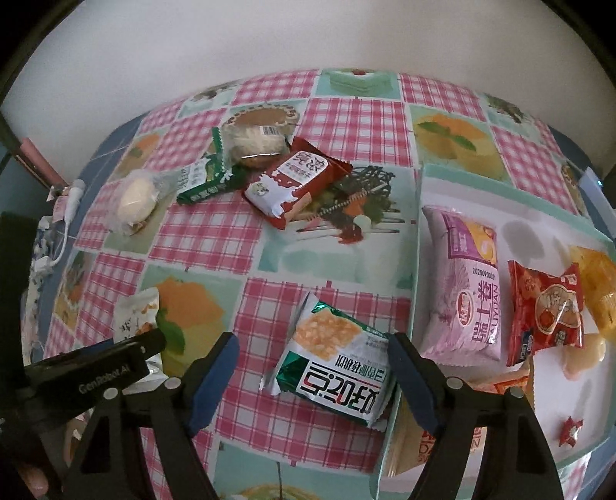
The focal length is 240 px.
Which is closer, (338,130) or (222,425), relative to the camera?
(222,425)

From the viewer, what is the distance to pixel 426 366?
76 millimetres

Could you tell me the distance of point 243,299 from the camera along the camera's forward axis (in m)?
0.169

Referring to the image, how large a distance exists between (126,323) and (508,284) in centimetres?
31.1

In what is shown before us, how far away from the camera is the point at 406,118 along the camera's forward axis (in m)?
0.219

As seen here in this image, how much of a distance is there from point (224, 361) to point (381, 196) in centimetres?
16.9

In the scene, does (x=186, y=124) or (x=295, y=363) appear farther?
(x=186, y=124)

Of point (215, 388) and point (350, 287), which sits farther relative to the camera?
point (350, 287)

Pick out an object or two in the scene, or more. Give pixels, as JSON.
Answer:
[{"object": "plain pale wall", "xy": [308, 34]}]

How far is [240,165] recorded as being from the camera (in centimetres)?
19.0

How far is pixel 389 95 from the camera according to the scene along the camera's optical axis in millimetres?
235

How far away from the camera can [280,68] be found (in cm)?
30.6

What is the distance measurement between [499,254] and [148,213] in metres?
0.346

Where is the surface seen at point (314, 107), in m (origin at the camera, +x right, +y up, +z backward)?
(0.002, 0.206, -0.246)

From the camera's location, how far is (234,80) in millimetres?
331

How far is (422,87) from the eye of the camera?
233 mm

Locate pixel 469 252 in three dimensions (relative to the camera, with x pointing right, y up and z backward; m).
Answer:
(0.091, 0.011, -0.115)

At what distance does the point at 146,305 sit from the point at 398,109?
338 millimetres
